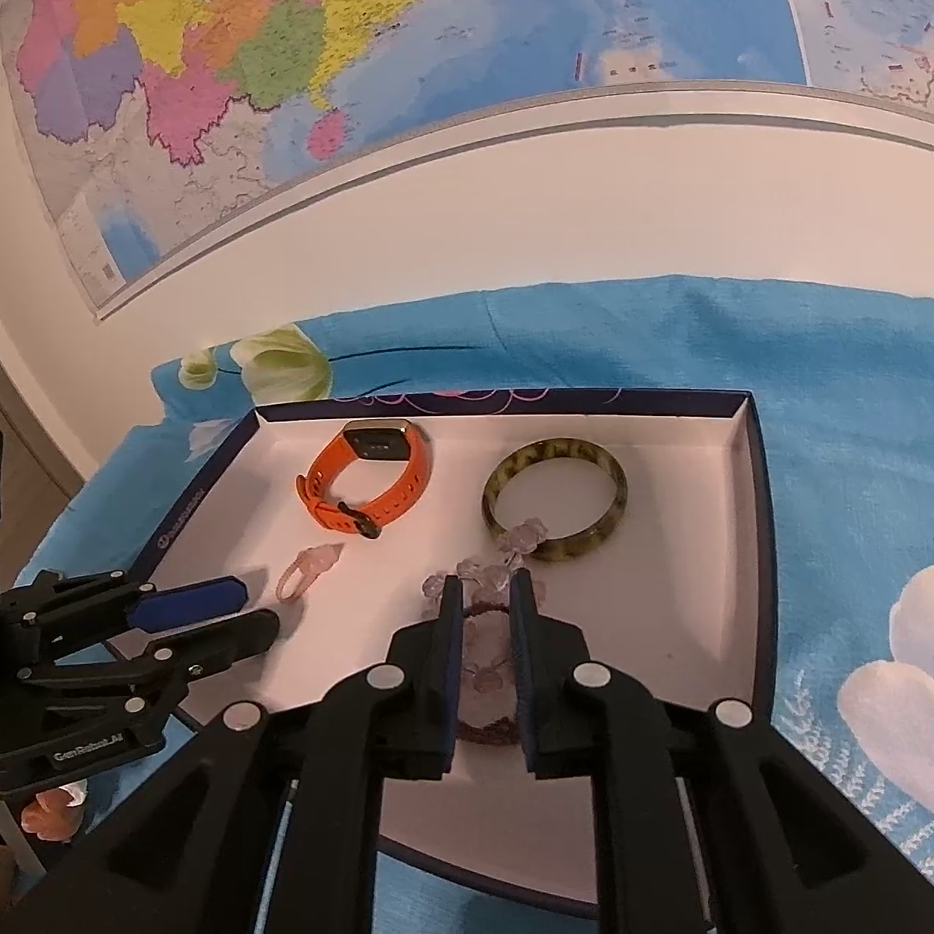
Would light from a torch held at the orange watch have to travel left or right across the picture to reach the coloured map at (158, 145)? left
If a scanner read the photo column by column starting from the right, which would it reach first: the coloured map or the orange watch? the orange watch
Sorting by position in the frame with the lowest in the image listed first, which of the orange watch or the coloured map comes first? the orange watch
